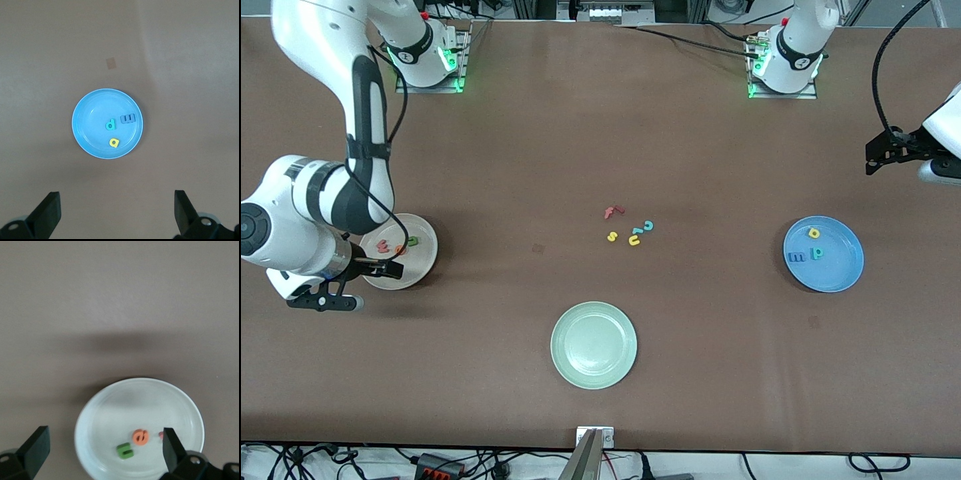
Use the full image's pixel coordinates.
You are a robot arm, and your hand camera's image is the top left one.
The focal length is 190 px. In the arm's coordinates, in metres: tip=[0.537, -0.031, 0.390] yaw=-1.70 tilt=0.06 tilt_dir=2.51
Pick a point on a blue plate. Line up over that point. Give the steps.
Blue plate: at (91, 126)
Going straight down, the gripper lands at: (131, 124)
Error right in the image ≈ -0.114 m
Error up in the image ≈ -0.006 m
Image right, in the arm's axes = (cos(yaw), sin(yaw)) = (cos(-1.70), sin(-1.70)) = (-0.129, -0.992)
Image up, in the arm's axes = (-sin(yaw), cos(yaw)) = (0.992, -0.129)
Move = error right · image right + error up · image up = -0.114 · (-0.129, -0.992) + (-0.006) · (0.992, -0.129) = (0.009, 0.114) m
New position = tip + move = (0.537, -0.031) + (0.009, 0.114) = (0.546, 0.083) m
Distance to move = √(0.009² + 0.114²) = 0.114 m
Lined up before moving (within 0.02 m)? 0.114 ≥ 0.02, so no
